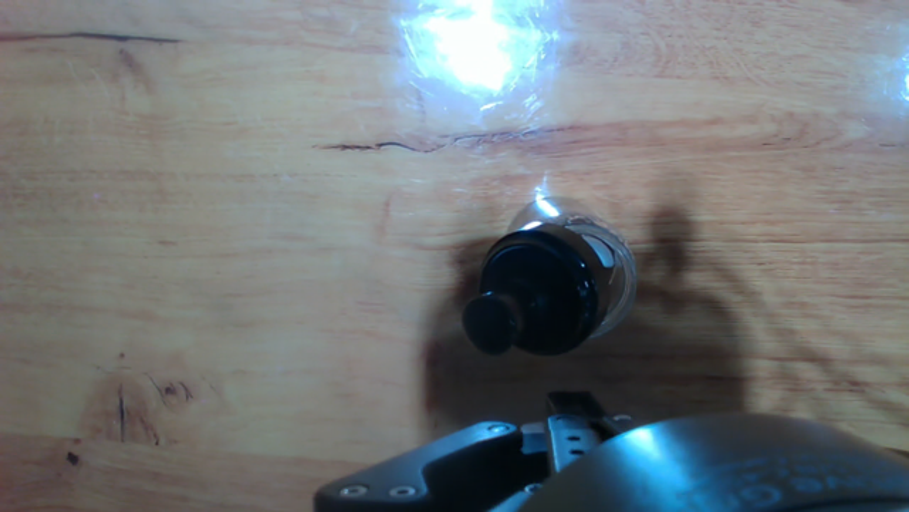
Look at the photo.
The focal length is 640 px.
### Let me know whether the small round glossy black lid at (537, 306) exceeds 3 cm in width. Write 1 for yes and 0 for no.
1

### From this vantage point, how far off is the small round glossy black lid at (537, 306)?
0.292 m

